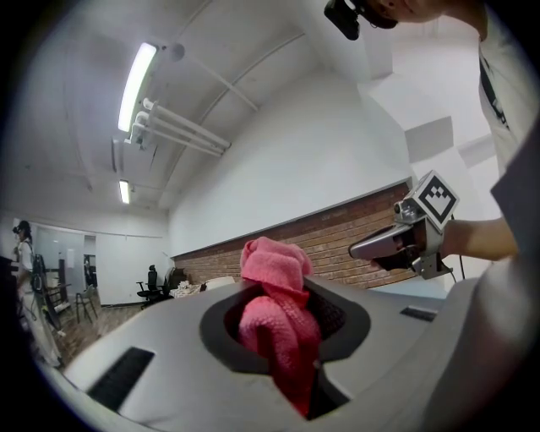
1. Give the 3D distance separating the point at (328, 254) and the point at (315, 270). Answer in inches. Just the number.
6.9
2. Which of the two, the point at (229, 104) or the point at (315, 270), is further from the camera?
point at (229, 104)
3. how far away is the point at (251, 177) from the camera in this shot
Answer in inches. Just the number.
52.3
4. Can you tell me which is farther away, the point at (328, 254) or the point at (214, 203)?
point at (214, 203)
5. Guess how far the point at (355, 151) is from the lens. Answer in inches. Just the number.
28.5
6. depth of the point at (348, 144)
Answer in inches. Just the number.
29.6
